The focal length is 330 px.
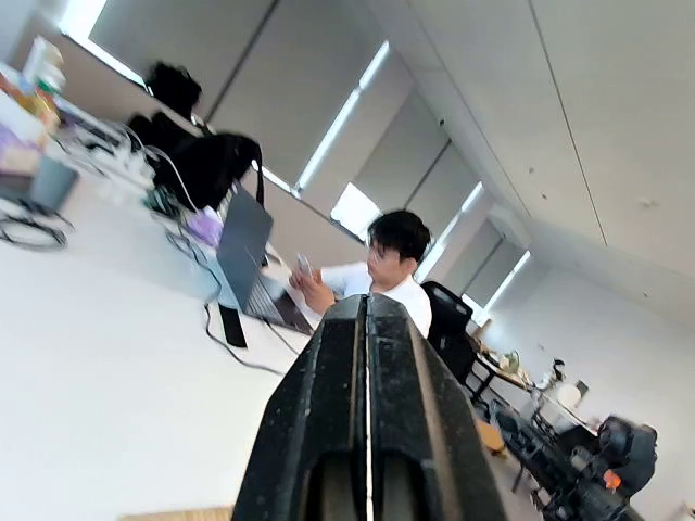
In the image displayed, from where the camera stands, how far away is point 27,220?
0.541 metres

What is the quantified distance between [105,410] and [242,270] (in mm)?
473

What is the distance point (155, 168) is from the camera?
1.105 meters

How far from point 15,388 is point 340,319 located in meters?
0.406

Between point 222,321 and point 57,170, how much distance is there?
51.6 centimetres

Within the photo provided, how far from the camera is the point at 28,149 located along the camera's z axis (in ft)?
2.089

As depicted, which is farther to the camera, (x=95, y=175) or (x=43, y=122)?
(x=95, y=175)

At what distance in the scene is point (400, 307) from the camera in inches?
3.15

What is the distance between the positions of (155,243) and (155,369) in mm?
448

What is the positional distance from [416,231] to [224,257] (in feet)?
1.886

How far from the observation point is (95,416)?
1.103 ft

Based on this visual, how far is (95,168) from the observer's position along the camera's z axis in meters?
0.932

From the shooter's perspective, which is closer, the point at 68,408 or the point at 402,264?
the point at 68,408

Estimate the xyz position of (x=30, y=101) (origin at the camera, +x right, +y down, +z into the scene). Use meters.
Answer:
(-0.632, -0.349, 0.624)

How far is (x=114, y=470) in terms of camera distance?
30.3 centimetres

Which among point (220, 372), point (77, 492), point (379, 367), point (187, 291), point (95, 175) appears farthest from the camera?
point (95, 175)

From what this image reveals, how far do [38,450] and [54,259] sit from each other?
0.354 meters

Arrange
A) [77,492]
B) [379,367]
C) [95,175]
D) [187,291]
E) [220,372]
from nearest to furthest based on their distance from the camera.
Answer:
1. [379,367]
2. [77,492]
3. [220,372]
4. [187,291]
5. [95,175]

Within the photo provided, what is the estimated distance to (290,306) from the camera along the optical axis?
94.9 cm

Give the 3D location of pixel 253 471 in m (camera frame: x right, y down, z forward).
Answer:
(-0.017, 0.031, 0.054)

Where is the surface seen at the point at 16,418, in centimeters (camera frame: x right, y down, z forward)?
(-30.1, 12.1, 28.6)

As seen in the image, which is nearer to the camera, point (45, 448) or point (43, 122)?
point (45, 448)

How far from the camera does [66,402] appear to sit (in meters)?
0.329
